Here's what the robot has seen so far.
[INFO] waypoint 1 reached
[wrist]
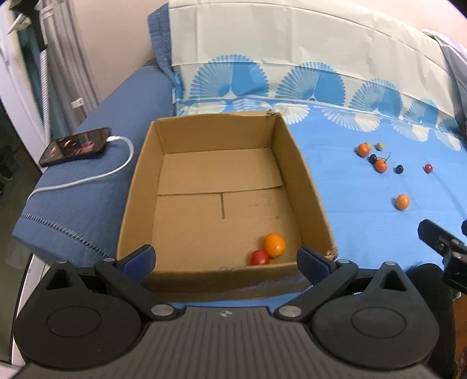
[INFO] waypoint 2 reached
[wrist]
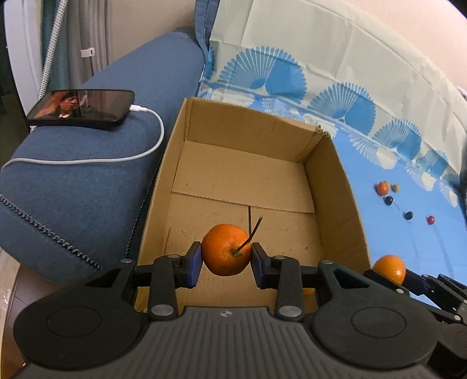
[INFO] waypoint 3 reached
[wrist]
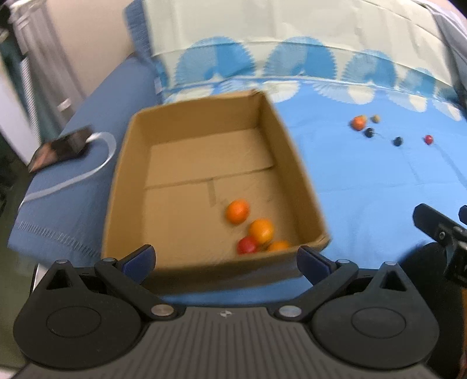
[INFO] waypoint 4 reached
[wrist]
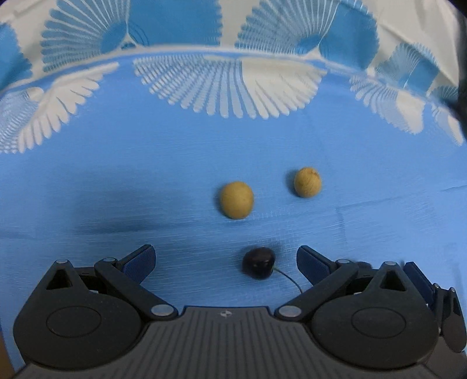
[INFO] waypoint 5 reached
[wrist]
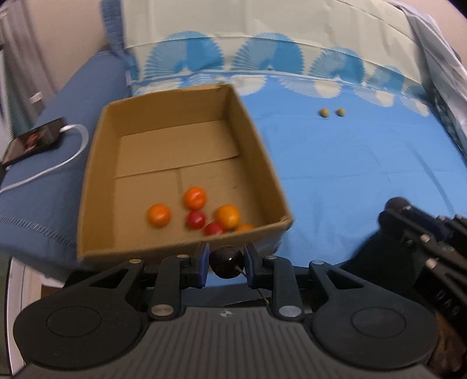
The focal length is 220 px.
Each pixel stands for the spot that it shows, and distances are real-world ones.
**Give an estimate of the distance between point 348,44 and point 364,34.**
It's about 10 cm.

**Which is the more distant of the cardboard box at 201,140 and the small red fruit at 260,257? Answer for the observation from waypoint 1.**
The cardboard box, I'd say.

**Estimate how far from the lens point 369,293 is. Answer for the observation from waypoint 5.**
Roughly 6 cm.

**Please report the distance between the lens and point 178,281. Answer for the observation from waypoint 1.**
Roughly 25 cm from the viewpoint.

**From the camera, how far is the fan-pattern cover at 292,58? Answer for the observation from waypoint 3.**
Its depth is about 60 cm.

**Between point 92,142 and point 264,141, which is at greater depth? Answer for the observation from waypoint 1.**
The more distant is point 264,141.

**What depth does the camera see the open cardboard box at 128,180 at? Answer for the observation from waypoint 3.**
Depth: 35 cm.

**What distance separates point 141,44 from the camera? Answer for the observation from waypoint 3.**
56 cm from the camera.

